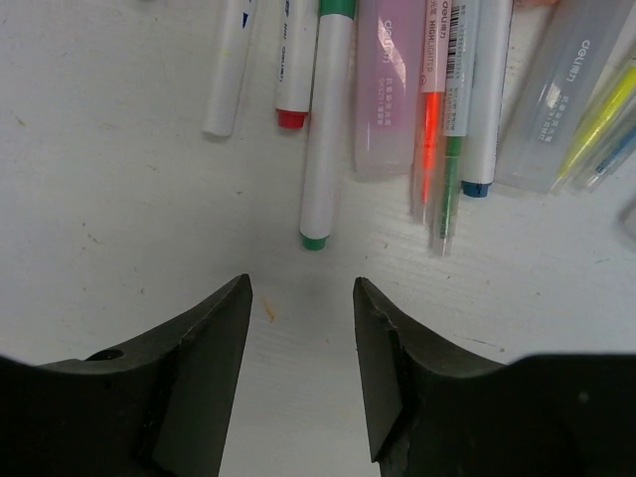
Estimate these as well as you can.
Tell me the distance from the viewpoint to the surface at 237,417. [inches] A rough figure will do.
9

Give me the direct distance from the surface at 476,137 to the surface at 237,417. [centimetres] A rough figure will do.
19

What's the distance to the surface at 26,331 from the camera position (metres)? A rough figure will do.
0.20

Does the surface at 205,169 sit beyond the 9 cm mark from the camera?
yes

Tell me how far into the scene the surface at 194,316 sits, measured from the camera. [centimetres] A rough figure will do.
10

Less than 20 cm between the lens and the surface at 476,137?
yes

